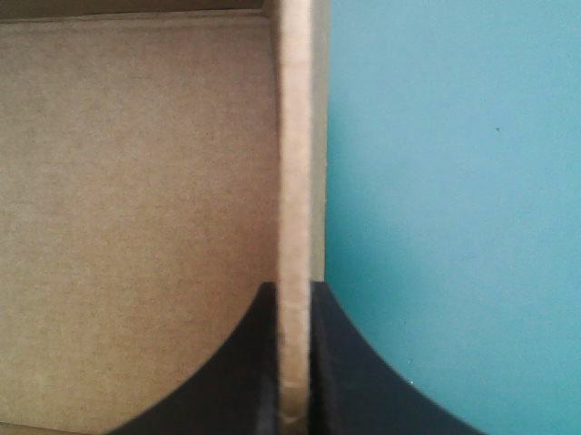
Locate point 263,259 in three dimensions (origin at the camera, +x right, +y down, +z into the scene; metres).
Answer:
(-0.010, 0.024, 0.171)

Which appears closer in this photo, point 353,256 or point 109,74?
point 109,74

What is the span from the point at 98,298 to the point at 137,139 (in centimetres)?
6.5

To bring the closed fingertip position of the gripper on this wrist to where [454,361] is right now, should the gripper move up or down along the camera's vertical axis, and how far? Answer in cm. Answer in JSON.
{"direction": "down", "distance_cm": 5.2}

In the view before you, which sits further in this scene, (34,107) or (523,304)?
(523,304)

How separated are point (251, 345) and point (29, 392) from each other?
152mm

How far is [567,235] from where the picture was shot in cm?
22.6

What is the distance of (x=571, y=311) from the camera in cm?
22.4

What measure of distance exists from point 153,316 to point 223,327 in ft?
0.091

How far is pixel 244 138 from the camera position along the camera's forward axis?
0.169 m

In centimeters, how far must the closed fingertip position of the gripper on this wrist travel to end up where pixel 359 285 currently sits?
12.1

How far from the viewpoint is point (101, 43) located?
0.171 metres

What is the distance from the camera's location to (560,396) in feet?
0.731

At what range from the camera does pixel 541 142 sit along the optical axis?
230 millimetres

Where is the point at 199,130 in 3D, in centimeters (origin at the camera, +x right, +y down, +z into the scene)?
(-3.4, -2.5, 17.1)

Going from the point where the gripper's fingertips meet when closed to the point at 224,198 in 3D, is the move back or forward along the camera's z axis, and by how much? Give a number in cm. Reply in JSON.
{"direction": "forward", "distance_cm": 4.9}

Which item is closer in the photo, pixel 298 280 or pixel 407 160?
pixel 298 280

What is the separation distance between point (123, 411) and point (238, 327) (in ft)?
0.403

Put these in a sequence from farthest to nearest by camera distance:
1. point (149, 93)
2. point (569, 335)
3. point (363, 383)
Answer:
point (569, 335), point (149, 93), point (363, 383)

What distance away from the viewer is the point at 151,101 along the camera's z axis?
6.74 inches

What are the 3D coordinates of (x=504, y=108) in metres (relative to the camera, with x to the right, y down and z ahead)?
(0.110, -0.045, 0.232)

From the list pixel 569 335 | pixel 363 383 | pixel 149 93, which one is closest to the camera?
pixel 363 383

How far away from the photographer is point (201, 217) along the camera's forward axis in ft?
0.565

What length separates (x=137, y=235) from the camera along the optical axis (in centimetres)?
17.5

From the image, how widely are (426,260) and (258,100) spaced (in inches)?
4.98

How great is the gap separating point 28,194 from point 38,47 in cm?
5.7

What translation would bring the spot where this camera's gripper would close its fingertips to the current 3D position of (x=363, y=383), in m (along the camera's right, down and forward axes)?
(0.011, -0.002, -0.049)
